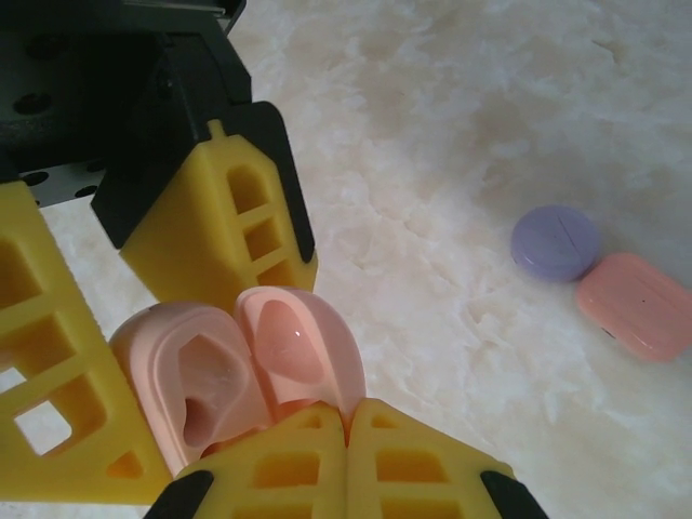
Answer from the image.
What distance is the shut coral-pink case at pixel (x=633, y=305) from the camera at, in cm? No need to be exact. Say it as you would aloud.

Twenty-three centimetres.

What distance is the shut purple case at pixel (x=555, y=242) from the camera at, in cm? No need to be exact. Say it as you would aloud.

Twenty-five centimetres.

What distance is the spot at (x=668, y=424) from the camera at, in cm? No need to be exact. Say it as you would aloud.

Twenty-three centimetres.

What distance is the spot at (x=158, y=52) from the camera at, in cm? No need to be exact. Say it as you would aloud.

Eight centimetres.

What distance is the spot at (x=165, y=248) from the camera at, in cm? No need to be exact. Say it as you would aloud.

Eleven centimetres.

